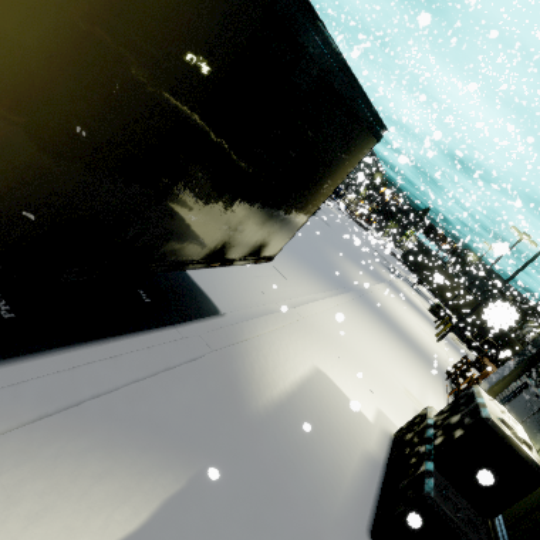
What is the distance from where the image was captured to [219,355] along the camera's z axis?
21.7ft

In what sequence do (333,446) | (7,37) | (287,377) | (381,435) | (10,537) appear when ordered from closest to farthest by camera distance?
(7,37) < (10,537) < (333,446) < (287,377) < (381,435)

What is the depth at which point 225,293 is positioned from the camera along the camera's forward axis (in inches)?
378

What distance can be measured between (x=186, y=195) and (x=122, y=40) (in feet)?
6.12

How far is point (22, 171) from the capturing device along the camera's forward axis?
2.50 m

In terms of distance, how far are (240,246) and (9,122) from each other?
4.28 meters

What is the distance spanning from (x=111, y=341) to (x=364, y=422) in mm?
5490

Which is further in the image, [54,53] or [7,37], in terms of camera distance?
[54,53]

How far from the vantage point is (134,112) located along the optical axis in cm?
284

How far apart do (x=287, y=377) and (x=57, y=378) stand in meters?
4.62

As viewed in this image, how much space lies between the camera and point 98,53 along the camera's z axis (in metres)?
2.32

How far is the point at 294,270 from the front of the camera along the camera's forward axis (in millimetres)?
16444

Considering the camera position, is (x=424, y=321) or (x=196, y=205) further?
(x=424, y=321)

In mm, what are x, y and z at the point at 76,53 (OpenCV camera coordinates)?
(-1000, -1111, 2211)

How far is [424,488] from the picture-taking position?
5877 mm

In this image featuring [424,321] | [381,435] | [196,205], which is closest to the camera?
[196,205]

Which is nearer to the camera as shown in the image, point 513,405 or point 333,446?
point 333,446

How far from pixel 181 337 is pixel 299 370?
2742 mm

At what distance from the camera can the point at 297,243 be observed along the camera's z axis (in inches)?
851

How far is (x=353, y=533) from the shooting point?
5663 mm

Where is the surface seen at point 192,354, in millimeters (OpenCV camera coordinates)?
(-1066, 1131, 6019)

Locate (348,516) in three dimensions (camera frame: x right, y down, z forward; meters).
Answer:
(0.94, 3.08, 5.88)

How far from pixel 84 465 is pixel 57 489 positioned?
0.34 m
